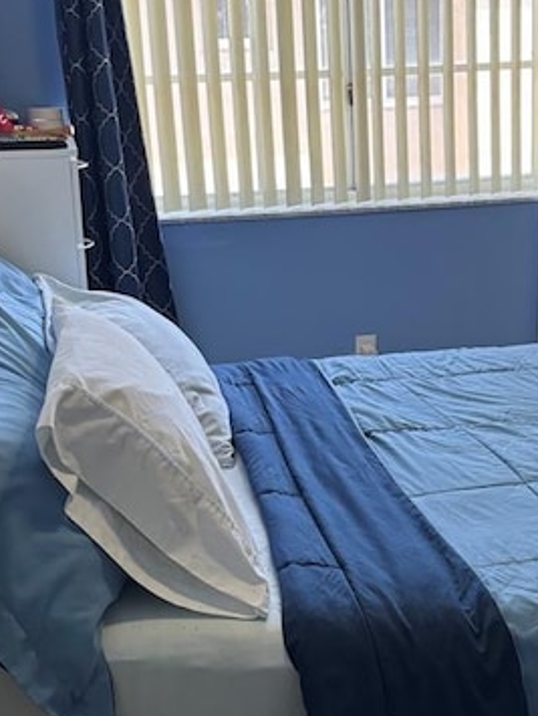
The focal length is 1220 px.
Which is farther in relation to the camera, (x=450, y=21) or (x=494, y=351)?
(x=450, y=21)

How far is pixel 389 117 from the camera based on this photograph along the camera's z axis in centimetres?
413

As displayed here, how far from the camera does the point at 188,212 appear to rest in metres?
4.07

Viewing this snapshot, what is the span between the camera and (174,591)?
1.66 metres

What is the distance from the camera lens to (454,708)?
1.57 meters

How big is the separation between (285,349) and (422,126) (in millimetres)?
899

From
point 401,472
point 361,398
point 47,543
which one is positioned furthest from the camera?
point 361,398

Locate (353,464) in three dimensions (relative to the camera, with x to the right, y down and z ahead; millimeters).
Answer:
(158, 199, 2252)

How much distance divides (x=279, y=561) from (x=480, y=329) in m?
2.66

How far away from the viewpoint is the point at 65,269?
335 centimetres

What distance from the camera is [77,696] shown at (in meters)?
1.55

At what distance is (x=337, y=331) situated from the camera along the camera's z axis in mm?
4253

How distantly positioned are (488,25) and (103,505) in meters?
2.94

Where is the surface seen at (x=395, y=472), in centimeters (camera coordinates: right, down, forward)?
(24, 21, 224)

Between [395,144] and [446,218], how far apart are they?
1.02 ft

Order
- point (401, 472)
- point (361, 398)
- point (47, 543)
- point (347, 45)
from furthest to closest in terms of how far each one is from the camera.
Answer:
point (347, 45), point (361, 398), point (401, 472), point (47, 543)

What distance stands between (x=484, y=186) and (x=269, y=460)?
7.42 feet

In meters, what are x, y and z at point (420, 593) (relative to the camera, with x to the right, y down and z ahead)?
(0.21, 0.33, 1.68)

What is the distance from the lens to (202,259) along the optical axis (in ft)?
13.5

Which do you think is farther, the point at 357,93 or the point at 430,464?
the point at 357,93

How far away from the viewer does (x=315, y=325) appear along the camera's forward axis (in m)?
4.23

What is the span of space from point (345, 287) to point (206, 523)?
259 cm

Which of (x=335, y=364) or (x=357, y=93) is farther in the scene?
(x=357, y=93)
